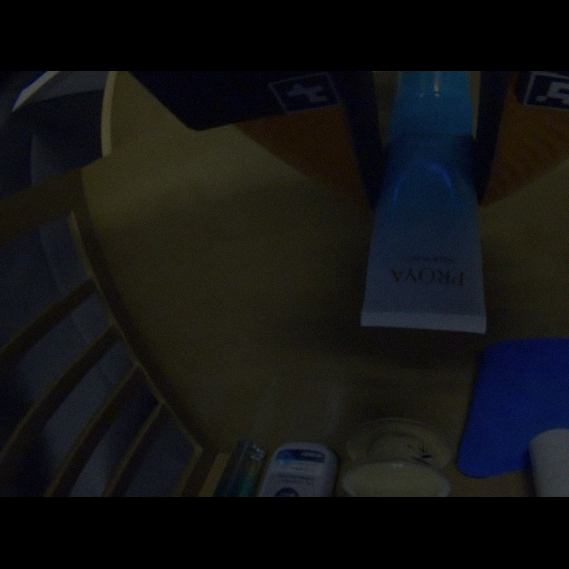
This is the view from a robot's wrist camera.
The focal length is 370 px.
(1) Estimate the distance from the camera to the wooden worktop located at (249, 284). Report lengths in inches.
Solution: 9.5 in
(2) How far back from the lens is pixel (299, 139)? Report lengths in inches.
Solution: 4.0 in
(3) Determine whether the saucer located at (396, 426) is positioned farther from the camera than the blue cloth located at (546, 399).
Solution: yes
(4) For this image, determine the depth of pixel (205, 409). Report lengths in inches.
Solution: 12.9 in
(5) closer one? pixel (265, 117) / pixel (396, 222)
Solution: pixel (265, 117)
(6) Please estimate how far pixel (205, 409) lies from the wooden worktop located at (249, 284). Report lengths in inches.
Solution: 6.5 in
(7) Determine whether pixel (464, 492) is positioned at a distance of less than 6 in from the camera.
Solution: no
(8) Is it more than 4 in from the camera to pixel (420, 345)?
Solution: yes
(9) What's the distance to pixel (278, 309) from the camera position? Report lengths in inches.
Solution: 9.6 in
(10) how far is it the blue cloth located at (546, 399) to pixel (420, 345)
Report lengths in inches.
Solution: 3.8 in
